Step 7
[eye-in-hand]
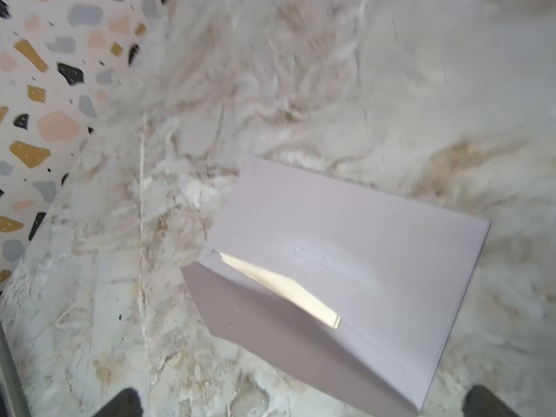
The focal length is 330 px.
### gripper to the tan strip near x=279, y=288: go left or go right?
Left.

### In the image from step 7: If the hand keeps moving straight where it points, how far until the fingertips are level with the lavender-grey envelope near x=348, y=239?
Around 5.7 inches.

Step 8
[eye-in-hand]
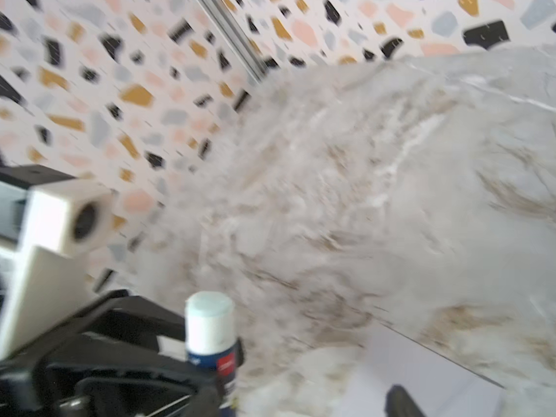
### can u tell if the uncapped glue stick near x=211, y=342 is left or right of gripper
Left.

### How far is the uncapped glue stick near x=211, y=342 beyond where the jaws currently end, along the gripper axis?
Around 2.3 inches.

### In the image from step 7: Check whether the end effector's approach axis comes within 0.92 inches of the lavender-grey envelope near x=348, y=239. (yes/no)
No.

